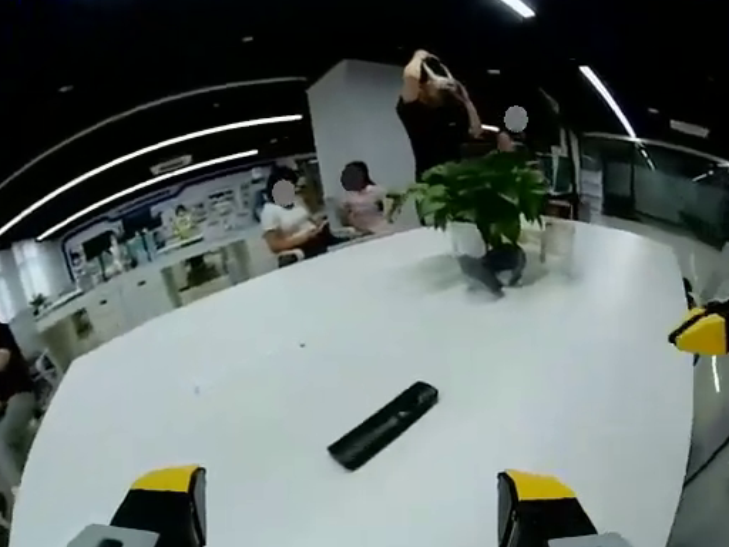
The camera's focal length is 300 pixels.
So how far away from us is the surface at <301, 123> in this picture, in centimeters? 405.5
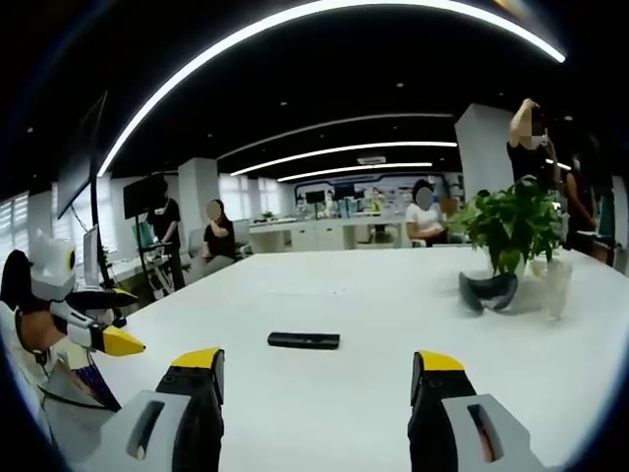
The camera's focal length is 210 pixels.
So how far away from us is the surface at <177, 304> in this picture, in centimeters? 62.5
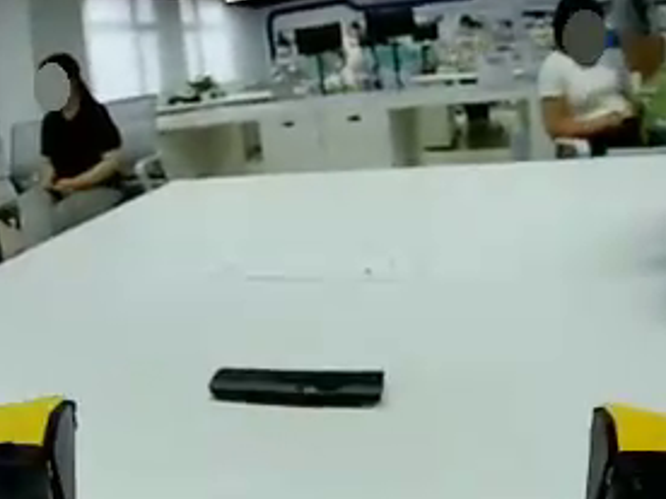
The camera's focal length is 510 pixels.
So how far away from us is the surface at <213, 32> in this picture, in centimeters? 433.9
